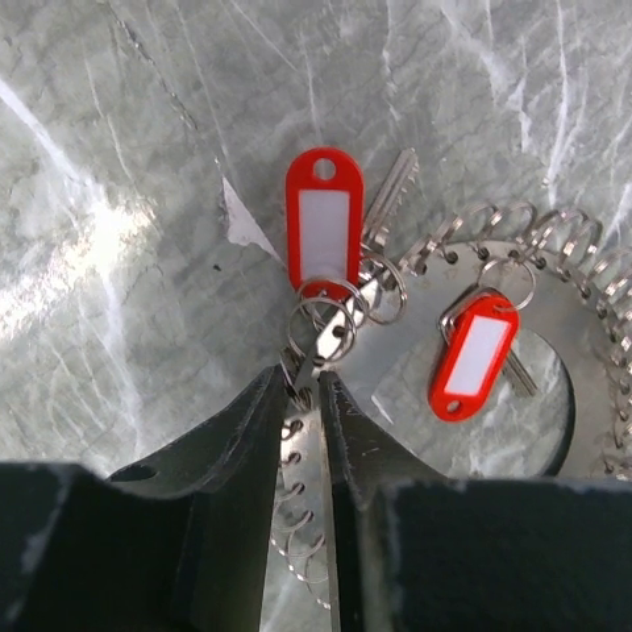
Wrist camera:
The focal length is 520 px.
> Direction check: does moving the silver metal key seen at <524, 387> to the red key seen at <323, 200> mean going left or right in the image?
left
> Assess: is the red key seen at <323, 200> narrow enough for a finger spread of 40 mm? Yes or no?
yes
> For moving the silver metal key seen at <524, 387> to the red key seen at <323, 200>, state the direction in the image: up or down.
up
